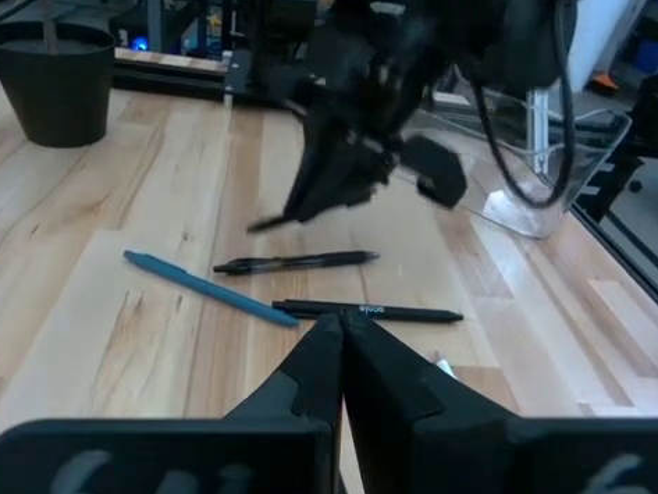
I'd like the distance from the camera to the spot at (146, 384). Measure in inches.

It's about 10.1in away.

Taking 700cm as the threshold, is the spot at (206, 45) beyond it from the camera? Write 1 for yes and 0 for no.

0

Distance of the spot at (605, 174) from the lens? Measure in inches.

The depth is 29.7in.

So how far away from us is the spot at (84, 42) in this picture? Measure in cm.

Close to 46.8cm.

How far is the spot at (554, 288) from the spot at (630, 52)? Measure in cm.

The distance is about 439.6cm.

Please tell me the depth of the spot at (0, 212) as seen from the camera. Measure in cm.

Approximately 35.3cm.

